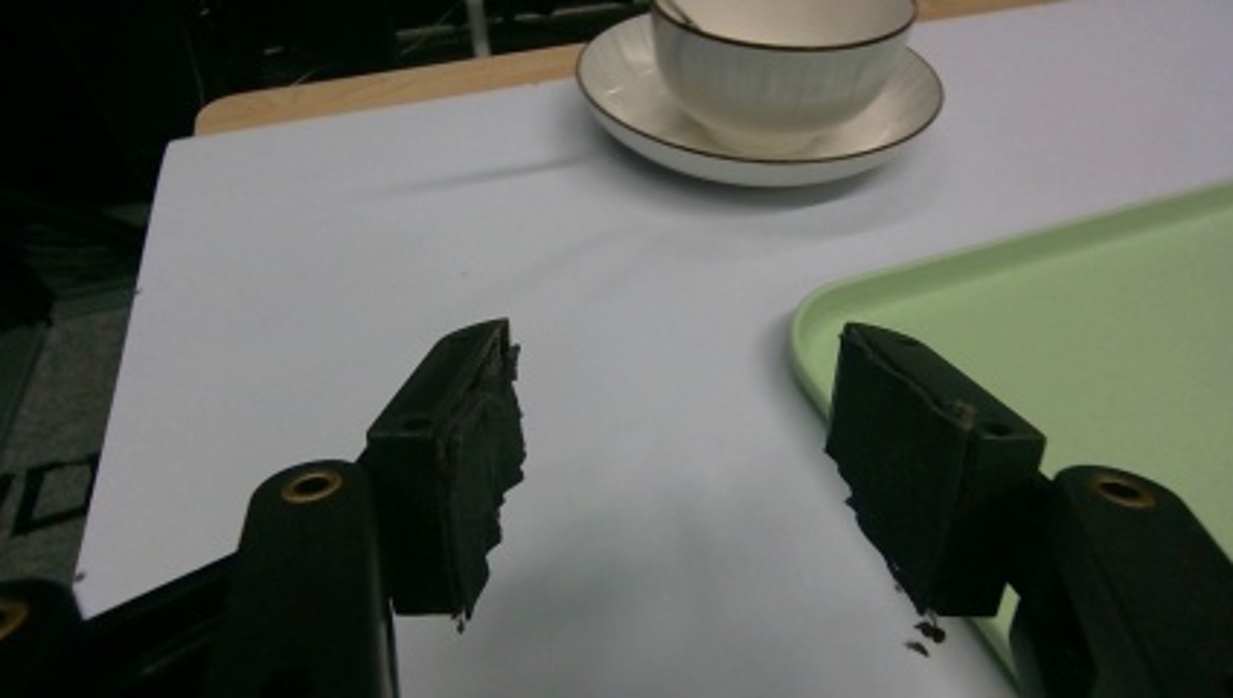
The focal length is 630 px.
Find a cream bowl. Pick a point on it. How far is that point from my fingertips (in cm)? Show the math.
Where the fingertips would meet: at (670, 391), depth ≈ 11.4 cm
Cream bowl: at (777, 65), depth ≈ 24.5 cm
Ahead = object depth − fingertip depth = 24.5 − 11.4 = 13.1 cm
Right of the fingertips ≈ 5.3 cm
Down from the fingertips ≈ -11.8 cm
Total distance = √(ahead² + right² + down²) = √(13.1² + 5.3² + (-11.8)²) = 18.4 cm
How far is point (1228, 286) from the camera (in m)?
0.251
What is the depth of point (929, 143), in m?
0.332
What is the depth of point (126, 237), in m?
1.126
